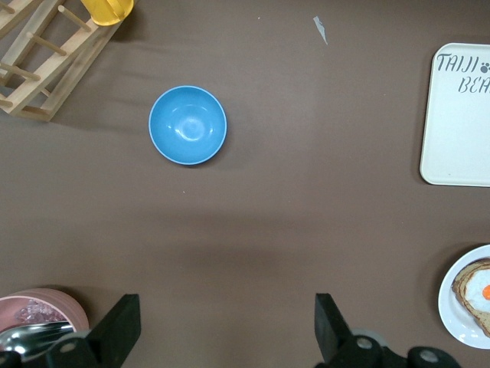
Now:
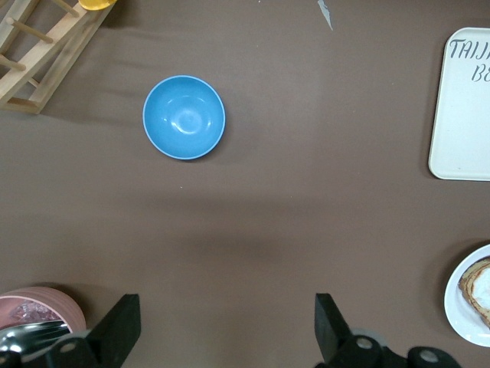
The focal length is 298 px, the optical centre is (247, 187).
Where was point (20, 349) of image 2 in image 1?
[24, 350]
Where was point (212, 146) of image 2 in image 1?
[214, 153]
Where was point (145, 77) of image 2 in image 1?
[151, 87]
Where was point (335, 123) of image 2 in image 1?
[331, 131]
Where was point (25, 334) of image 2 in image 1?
[30, 335]
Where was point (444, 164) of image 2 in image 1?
[435, 170]
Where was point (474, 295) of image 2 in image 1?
[467, 297]
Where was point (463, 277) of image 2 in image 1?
[456, 279]
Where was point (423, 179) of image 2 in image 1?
[415, 184]
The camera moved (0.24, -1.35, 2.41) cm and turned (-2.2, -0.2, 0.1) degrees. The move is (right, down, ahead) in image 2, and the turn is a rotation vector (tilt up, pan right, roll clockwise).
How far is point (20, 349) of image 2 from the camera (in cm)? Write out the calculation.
Match in image 1: (24, 350)
Lens distortion: small
Without the rotation = (24, 350) rotated by (2.2, 0.2, -0.1) degrees = (30, 335)
Shift in y = 335 - 349 = -14 px
Pixels from centre = 335 - 187 = 148 px
Depth = (focal length * move down - pixels from centre * move ahead) / shift = (298 * (-1.35) - 148 * 2.41) / (-14) = (-402.3 - 356.68) / (-14) = -758.98 / (-14) = 54.2 cm
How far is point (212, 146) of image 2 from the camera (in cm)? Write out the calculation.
Match in image 1: (214, 153)
Lens distortion: small
Without the rotation = (214, 153) rotated by (2.2, 0.2, -0.1) degrees = (215, 141)
Shift in y = 141 - 146 = -5 px, too small to triangulate
Estimated depth ≈ 50.0 cm
